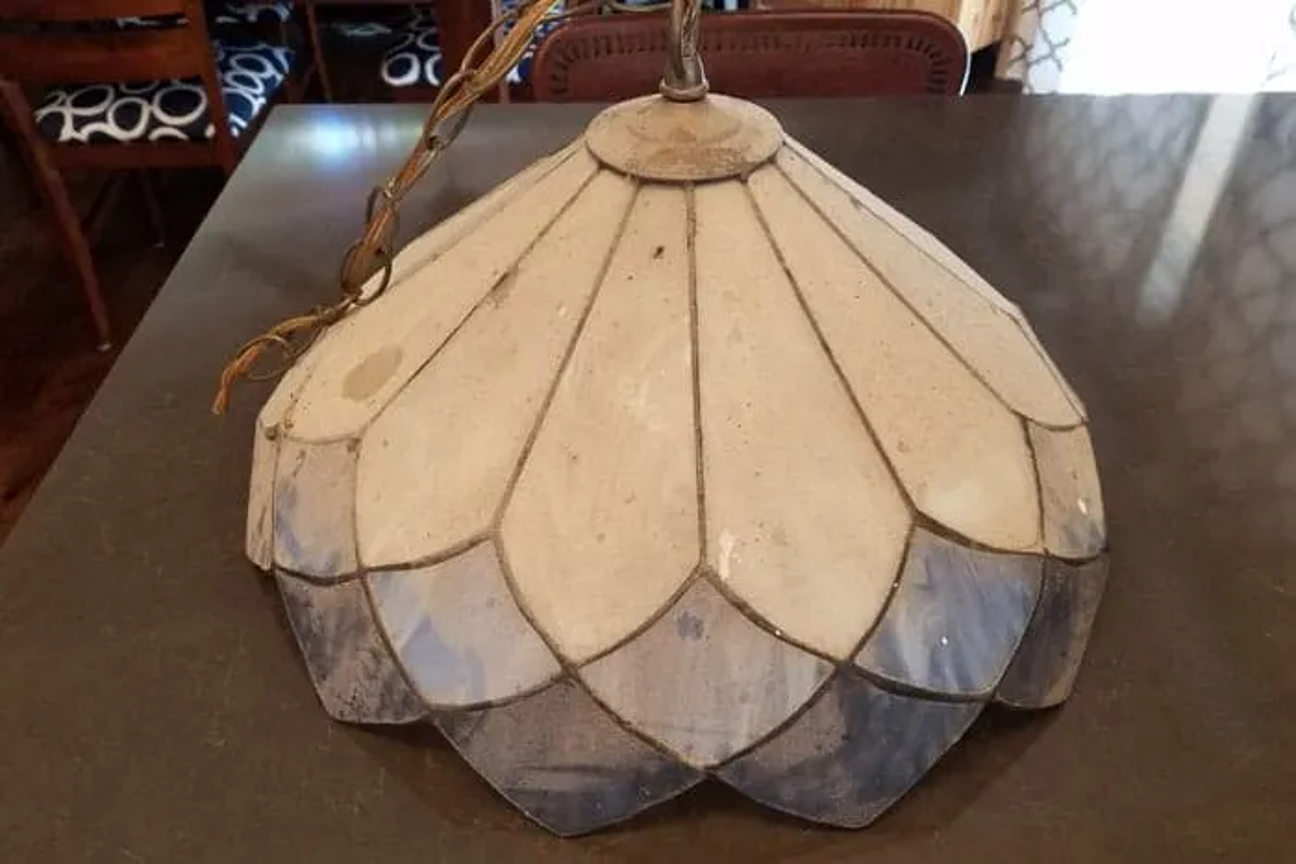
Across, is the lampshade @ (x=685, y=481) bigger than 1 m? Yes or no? no
